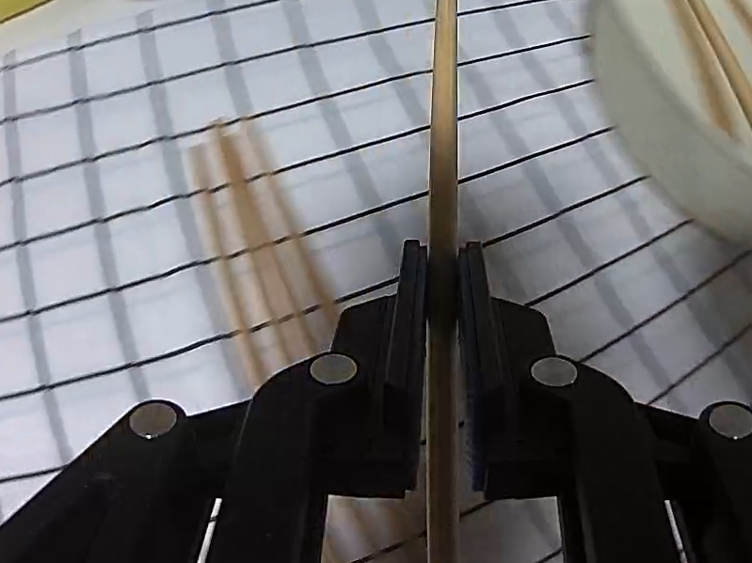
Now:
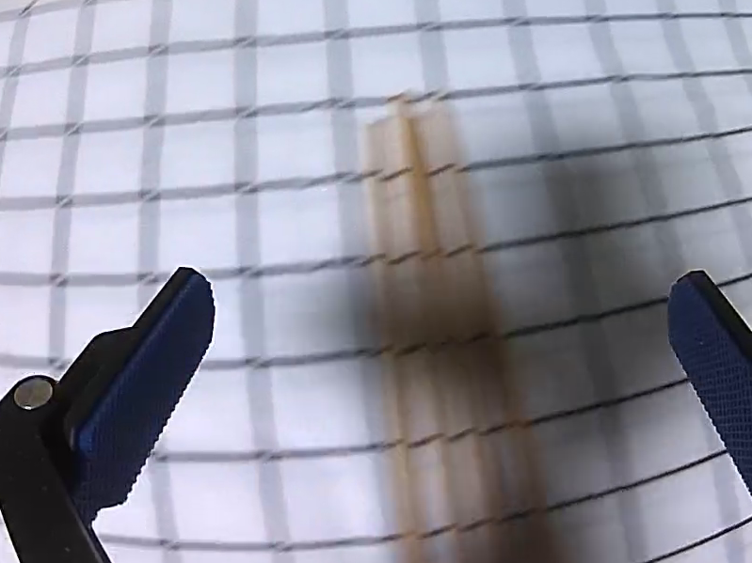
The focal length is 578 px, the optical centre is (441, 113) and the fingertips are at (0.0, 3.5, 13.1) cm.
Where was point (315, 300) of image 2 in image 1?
[171, 302]
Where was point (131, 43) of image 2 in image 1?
out of view
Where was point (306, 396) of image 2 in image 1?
[180, 382]
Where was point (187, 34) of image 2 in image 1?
[31, 103]
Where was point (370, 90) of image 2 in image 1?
[189, 123]
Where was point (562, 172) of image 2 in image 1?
[360, 161]
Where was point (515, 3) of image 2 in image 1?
[300, 31]
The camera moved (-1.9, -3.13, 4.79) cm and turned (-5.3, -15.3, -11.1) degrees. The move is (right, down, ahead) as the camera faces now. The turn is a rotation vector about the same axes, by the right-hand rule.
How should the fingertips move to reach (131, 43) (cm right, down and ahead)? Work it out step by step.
Match in image 1: out of view, so can't triangulate
Depth ≈ 27.2 cm
Right of the camera ≈ -16.4 cm
Down from the camera ≈ -3.7 cm
From the fingertips = (right, down, depth) - fingertips = (-16.4, -3.7, 27.2) - (0.0, 3.5, 13.1) = (-16.4, -7.2, 14.1) cm
Between the fingers? no
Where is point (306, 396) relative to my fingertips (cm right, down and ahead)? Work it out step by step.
Match in image 1: (180, 382)
Lens distortion: large, but it mostly cancels out here
Corrected for the turn = (180, 382) rotated by (5.3, 15.3, 11.1) degrees = (319, 266)
Disparity in y = 266 - 396 = -130 px
Pixels from centre = 266 - 113 = 153 px
Depth = (focal length * move down - pixels from centre * move ahead) / disparity = (578 * (-3.13) - 153 * 4.79) / (-130) = (-1809.14 - 732.87) / (-130) = -2542.01 / (-130) = 19.6 cm
Right of the camera ≈ -5.1 cm
Down from the camera ≈ 10.8 cm
From the fingertips = (right, down, depth) - fingertips = (-5.1, 10.8, 19.6) - (0.0, 3.5, 13.1) = (-5.1, 7.3, 6.5) cm
Between the fingers? no
